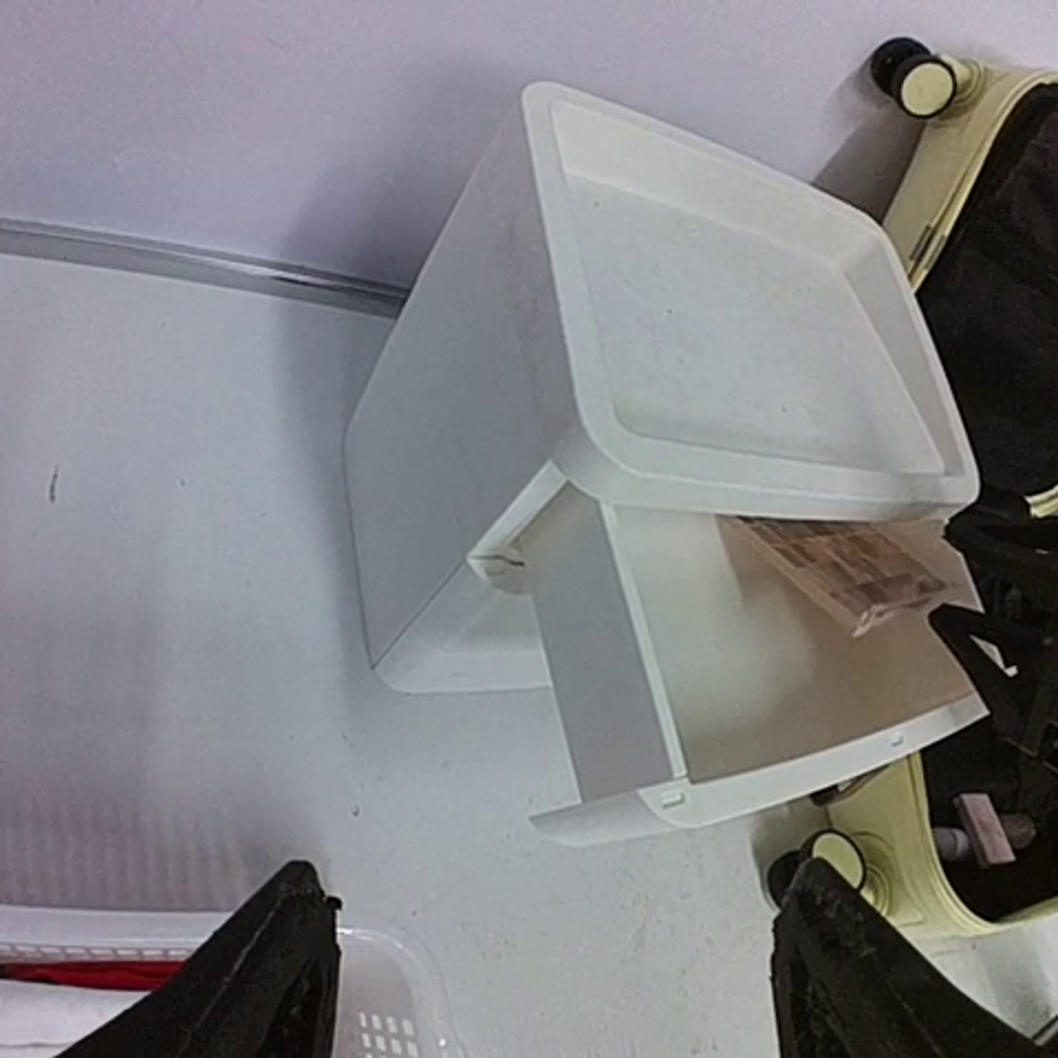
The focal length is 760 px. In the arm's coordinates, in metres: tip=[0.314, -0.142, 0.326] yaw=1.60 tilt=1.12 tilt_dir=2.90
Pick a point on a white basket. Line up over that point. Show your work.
White basket: at (391, 986)
Going straight down, the gripper lands at: (254, 933)
Error right in the image: about 0.047 m
Error up in the image: about -0.017 m
Image right, in the arm's axes = (cos(yaw), sin(yaw)) = (cos(1.60), sin(1.60)) = (-0.029, 1.000)
Image up, in the arm's axes = (-sin(yaw), cos(yaw)) = (-1.000, -0.029)
Move = error right * image right + error up * image up = 0.047 * (-0.029, 1.000) + (-0.017) * (-1.000, -0.029) = (0.016, 0.047) m
Goal = tip + move = (0.314, -0.142) + (0.016, 0.047) = (0.330, -0.095) m
Distance to move = sqrt(0.016^2 + 0.047^2) = 0.050 m
Lined up to begin with (within 0.02 m)? 0.050 >= 0.02, so no
